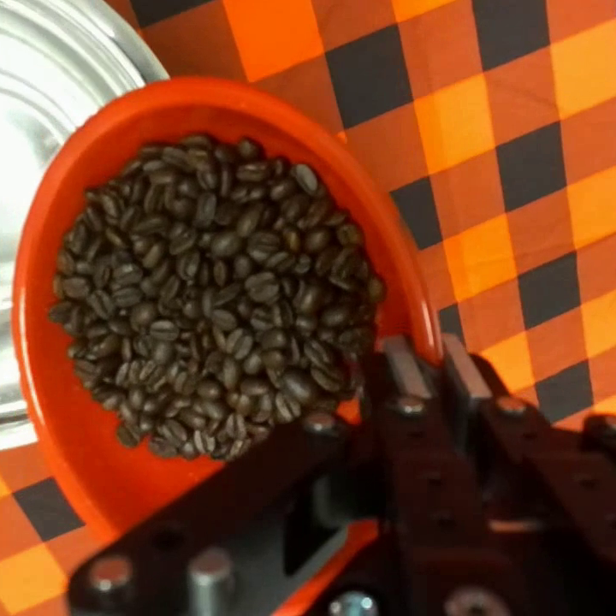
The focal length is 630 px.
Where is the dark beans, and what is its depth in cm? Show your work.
Pixel: (217, 299)
Endpoints: (70, 359), (356, 222)
Apparent span = sqrt((356 - 70)^2 + (359 - 222)^2) = 317 px
True span: about 11.2 cm
Depth = focal length * true span / apparent span = 630 * 11.2 / 317 = 22.3 cm
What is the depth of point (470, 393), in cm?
13.9
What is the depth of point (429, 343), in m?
0.160
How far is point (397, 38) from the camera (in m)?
0.325
